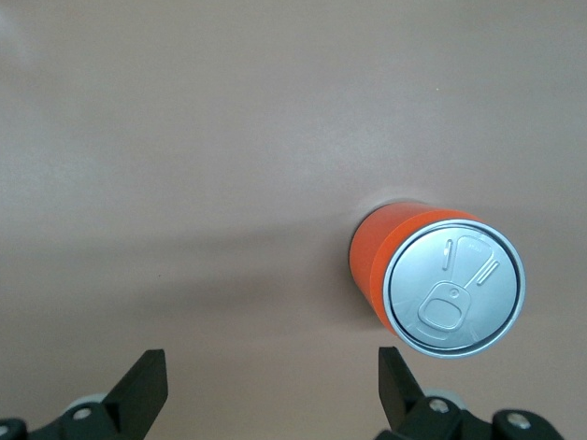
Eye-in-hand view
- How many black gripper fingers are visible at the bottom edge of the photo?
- Two gripper fingers
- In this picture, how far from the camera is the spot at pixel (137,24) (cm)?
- 57.6 centimetres.
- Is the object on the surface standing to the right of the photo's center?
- Yes, it is right of center.
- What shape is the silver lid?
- The silver lid is round.
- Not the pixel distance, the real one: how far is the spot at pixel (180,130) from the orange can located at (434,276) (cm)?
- 44.4 centimetres.
